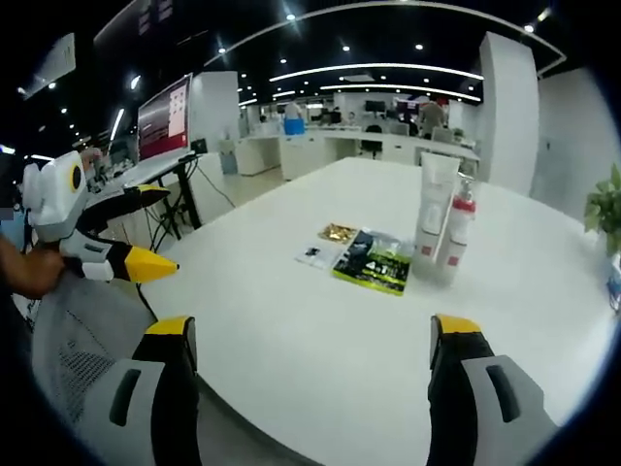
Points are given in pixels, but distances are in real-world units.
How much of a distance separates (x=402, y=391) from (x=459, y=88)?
6534 millimetres

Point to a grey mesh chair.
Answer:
[73,359]

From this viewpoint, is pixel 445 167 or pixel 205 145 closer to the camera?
pixel 445 167

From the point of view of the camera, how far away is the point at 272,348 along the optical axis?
217 millimetres

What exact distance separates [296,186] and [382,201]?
0.30m

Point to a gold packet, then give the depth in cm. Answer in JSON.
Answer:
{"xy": [337, 233], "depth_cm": 43.7}

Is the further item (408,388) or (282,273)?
(282,273)

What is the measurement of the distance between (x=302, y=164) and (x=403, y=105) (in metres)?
3.24

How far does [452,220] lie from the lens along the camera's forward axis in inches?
9.67

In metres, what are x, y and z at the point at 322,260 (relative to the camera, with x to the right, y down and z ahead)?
(0.017, 0.055, 0.360)

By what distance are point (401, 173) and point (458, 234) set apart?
0.69 metres

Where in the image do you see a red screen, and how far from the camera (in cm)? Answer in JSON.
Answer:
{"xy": [165, 116], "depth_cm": 44.1}

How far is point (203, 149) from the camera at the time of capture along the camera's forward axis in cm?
379.8

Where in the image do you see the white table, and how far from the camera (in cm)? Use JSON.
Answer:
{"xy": [320, 330], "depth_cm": 23.9}

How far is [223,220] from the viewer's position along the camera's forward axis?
0.52m

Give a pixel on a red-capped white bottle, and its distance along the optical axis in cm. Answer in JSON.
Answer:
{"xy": [454, 233], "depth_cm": 24.3}

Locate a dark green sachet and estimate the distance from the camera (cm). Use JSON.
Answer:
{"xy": [374, 263], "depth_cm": 34.0}

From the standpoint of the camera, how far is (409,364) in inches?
7.10

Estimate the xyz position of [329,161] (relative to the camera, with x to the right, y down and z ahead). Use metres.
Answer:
(0.241, -0.977, 2.854)

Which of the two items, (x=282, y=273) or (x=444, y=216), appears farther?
(x=282, y=273)

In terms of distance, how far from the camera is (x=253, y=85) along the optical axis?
4.57m

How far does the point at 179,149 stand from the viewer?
45.7 cm

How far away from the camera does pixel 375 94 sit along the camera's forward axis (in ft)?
15.27
